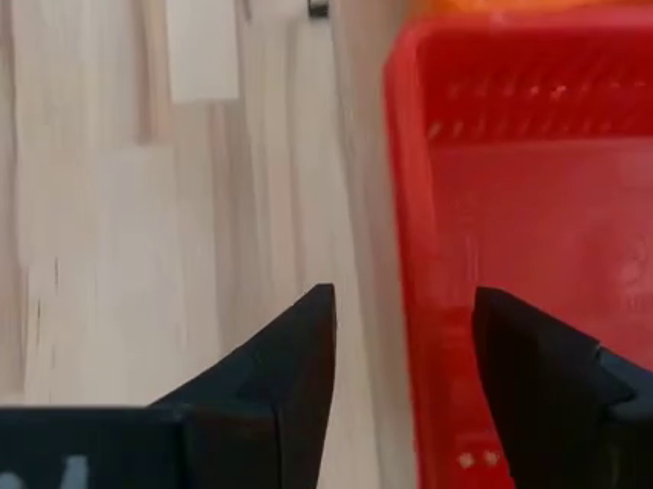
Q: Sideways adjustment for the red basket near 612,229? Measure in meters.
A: 0.079 meters to the right
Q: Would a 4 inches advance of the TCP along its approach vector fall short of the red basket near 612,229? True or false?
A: false
